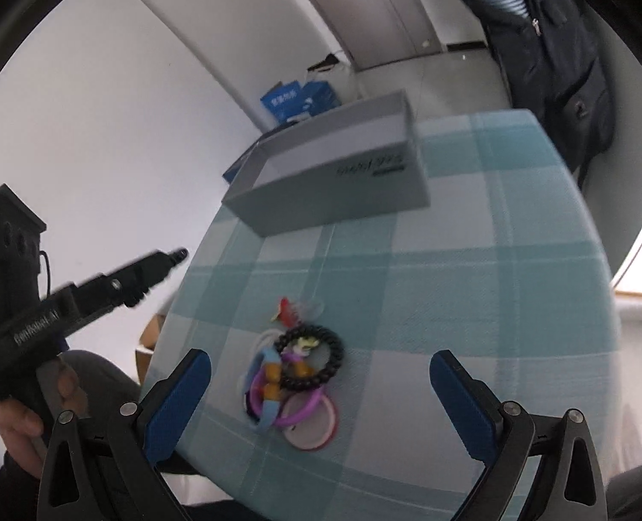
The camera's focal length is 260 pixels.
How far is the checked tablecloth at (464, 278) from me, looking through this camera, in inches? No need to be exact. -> ~6 in
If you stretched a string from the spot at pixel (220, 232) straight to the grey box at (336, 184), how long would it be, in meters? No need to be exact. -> ~0.21 m
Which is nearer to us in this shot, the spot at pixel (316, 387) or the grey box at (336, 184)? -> the spot at pixel (316, 387)
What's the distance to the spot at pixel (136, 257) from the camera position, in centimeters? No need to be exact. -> ~82 cm
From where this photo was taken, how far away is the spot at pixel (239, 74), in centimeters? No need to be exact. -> ~111 cm
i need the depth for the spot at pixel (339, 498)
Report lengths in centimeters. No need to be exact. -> ~10 cm
